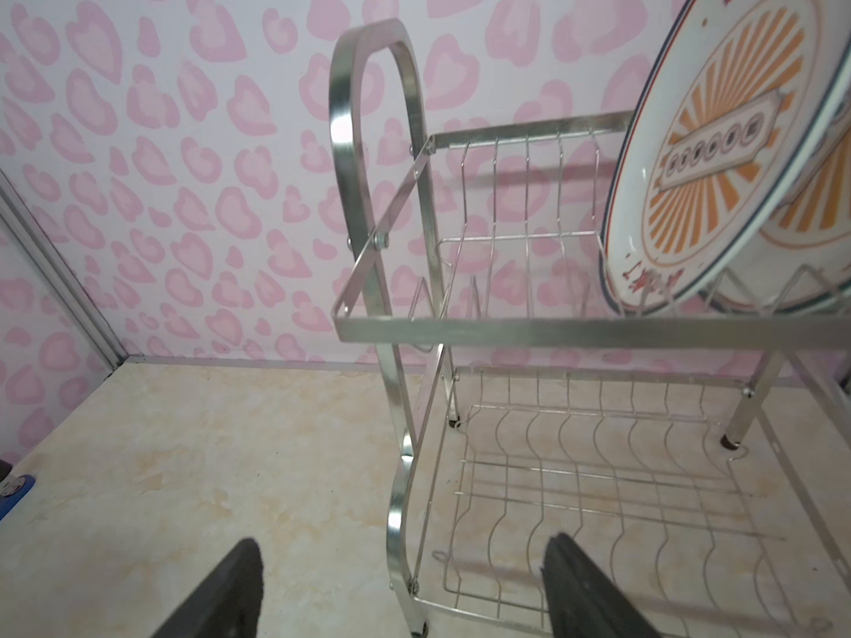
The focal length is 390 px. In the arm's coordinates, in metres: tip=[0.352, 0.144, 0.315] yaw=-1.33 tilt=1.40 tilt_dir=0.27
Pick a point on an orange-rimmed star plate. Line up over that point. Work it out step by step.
Orange-rimmed star plate: pixel (751, 77)
Where the gripper would land: below the image
Offset right in the image ≈ 0.168 m
Offset up in the image ≈ 0.151 m
Image right, in the arm's axes = (cos(yaw), sin(yaw)) = (cos(-1.33), sin(-1.33)) = (0.238, -0.971)
Image up, in the arm's axes = (-sin(yaw), cos(yaw)) = (0.971, 0.238)
Move = offset right · image right + offset up · image up = 0.168 · (0.238, -0.971) + 0.151 · (0.971, 0.238) = (0.187, -0.127) m
Goal = tip + move = (0.352, 0.144) + (0.187, -0.127) = (0.539, 0.017) m
Distance to move = √(0.187² + (-0.127)²) = 0.226 m
Lined up before the move (within 0.02 m)? 0.226 ≥ 0.02, so no
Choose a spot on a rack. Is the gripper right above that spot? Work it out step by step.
Rack: pixel (628, 460)
Where the gripper would land: below the image
Offset right in the image ≈ 0.213 m
Offset up in the image ≈ 0.230 m
Image right, in the arm's axes = (cos(yaw), sin(yaw)) = (cos(-1.33), sin(-1.33)) = (0.238, -0.971)
Image up, in the arm's axes = (-sin(yaw), cos(yaw)) = (0.971, 0.238)
Move = offset right · image right + offset up · image up = 0.213 · (0.238, -0.971) + 0.230 · (0.971, 0.238) = (0.274, -0.152) m
Goal = tip + move = (0.352, 0.144) + (0.274, -0.152) = (0.626, -0.008) m
Distance to move = √(0.274² + (-0.152)²) = 0.313 m
Lined up (within 0.02 m)? 0.313 ≥ 0.02, so no
